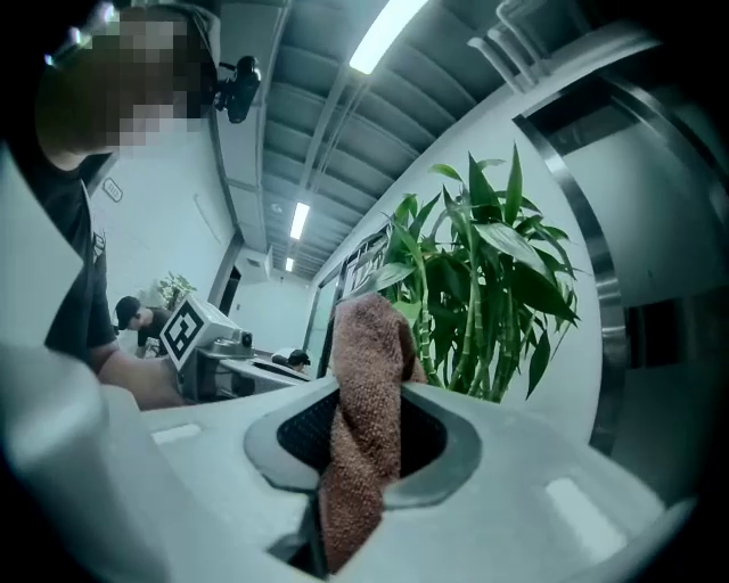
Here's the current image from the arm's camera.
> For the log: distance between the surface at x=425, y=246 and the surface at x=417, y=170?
181.0 cm
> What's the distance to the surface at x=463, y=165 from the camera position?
102.3 cm
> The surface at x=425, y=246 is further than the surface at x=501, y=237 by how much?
17.9 cm
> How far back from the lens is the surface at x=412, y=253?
38.5 cm
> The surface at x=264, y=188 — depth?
237.1 cm
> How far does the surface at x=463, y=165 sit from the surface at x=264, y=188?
288.2 cm
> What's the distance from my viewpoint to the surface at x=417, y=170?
164.5 cm
